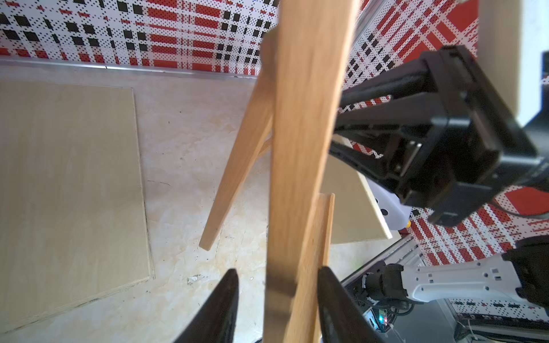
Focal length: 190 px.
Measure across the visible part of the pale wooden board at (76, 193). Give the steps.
Real size ≈ 45.7 cm
Edges: (76, 85), (76, 305)
Size in the image = 305 - 85 = 220 px
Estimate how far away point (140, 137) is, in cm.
48.2
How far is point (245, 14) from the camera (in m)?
0.594
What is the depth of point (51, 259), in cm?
33.0
